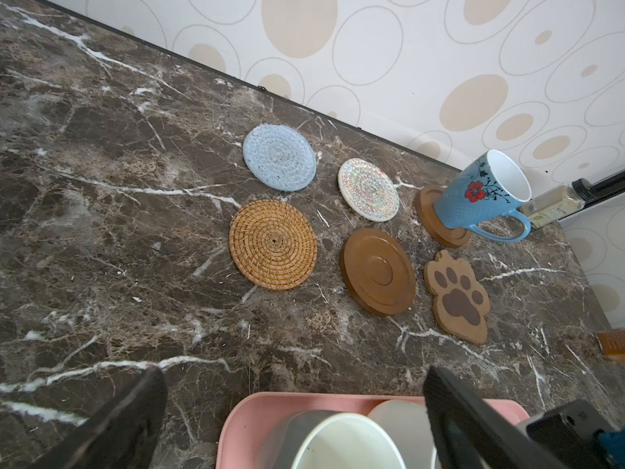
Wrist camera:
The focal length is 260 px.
From this vantage point, how far off is the paw at 456,296? Roughly is fine.
About 39 cm

From this vantage point, how far off is the spot at pixel 85,283? Roughly is fine.
About 21 cm

From this vantage point, how far off is the wooden disc at 378,270? Roughly is fine.
About 35 cm

